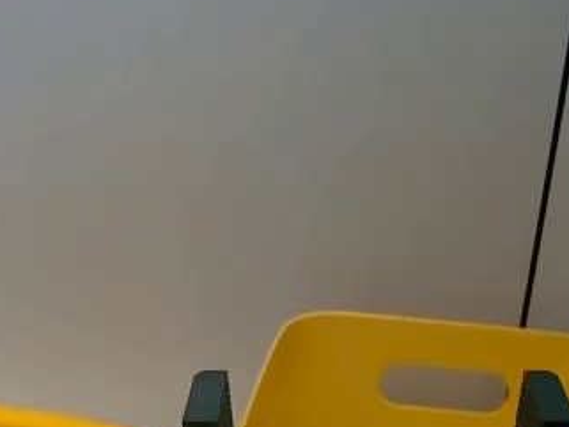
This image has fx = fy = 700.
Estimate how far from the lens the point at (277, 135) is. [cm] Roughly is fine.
About 42 centimetres.
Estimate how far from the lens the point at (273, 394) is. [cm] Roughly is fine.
About 37 centimetres.
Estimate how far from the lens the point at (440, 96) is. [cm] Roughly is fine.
About 40 centimetres.
